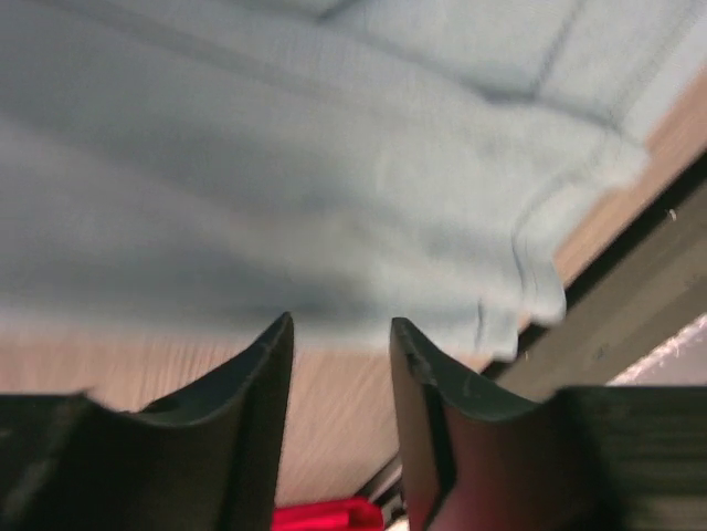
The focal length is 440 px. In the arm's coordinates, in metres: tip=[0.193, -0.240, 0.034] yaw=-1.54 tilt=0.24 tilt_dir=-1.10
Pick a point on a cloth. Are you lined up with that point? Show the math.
Cloth: at (217, 165)
Going straight down, the gripper lands at: (332, 276)
Offset right in the picture ≈ -0.031 m
Offset up in the picture ≈ 0.052 m
Picture right, in the arm's axes = (cos(yaw), sin(yaw)) = (cos(-1.54), sin(-1.54)) = (0.031, -1.000)
Picture up, in the arm's axes = (-sin(yaw), cos(yaw)) = (1.000, 0.031)
Move = offset right × picture right + offset up × picture up = -0.031 × (0.031, -1.000) + 0.052 × (1.000, 0.031) = (0.051, 0.033) m
Target = tip + move = (0.193, -0.240) + (0.051, 0.033) = (0.244, -0.207) m
Distance to move = √(0.051² + 0.033²) = 0.061 m
Lined up (within 0.02 m)? 0.061 ≥ 0.02, so no
